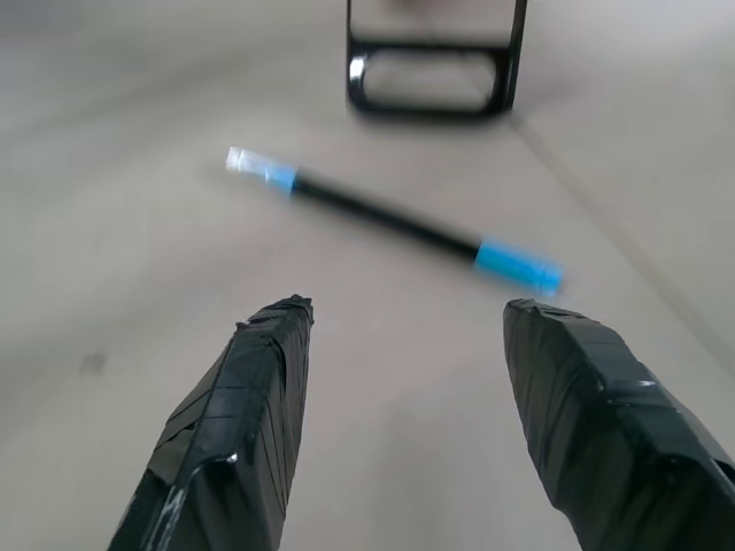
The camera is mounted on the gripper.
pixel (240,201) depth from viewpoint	7.6 inches
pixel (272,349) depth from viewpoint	2.8 inches
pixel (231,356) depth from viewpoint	2.7 inches
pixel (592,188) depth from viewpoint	8.0 inches
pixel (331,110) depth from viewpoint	8.6 inches
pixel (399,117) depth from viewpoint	8.5 inches
